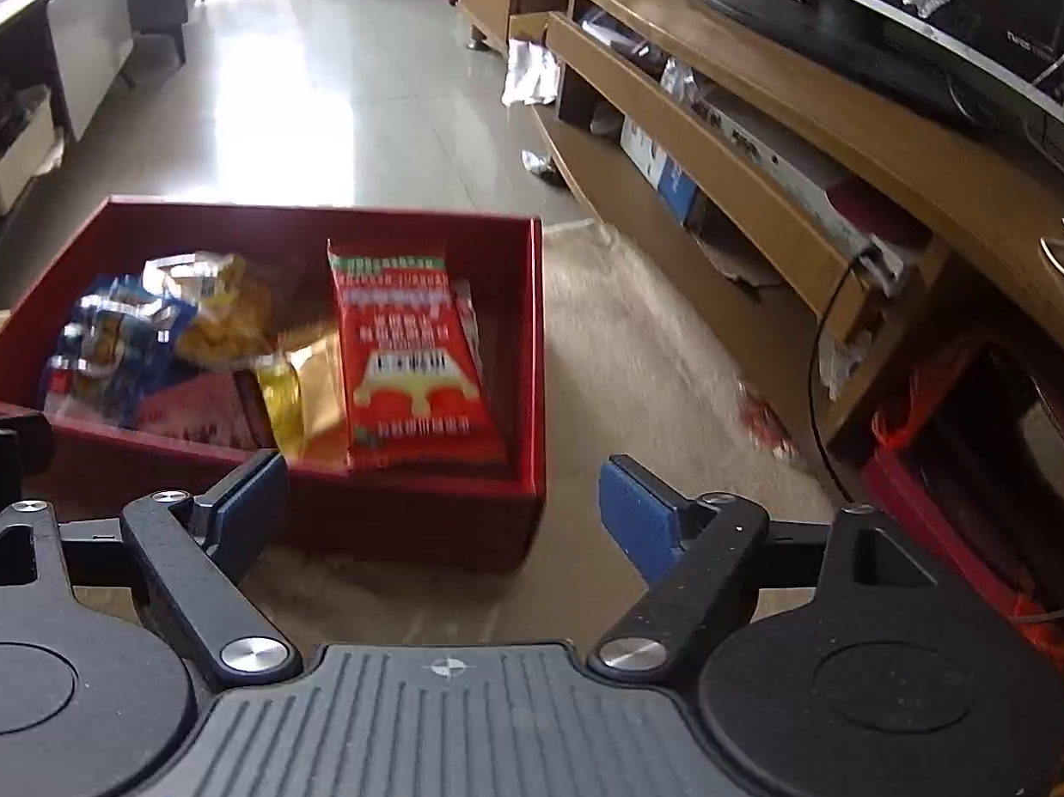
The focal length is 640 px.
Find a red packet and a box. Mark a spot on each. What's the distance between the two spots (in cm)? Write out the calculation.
Red packet: pixel (414, 356), depth ~ 27.3 cm
Box: pixel (414, 520), depth ~ 24.2 cm
Difference across the image ~ 6.2 cm
Depth difference = 27.3 - 24.2 = 3.1 cm
Straight-line distance = sqrt(difference across the image**2 + depth difference**2) = sqrt(6.2**2 + 3.1**2) = 6.9 cm
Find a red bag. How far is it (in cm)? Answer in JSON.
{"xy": [981, 424], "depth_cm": 38.3}
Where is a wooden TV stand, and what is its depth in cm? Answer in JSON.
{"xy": [753, 92], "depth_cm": 46.9}
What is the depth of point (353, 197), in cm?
103.4
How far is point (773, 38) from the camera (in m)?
0.616
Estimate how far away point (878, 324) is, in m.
0.434
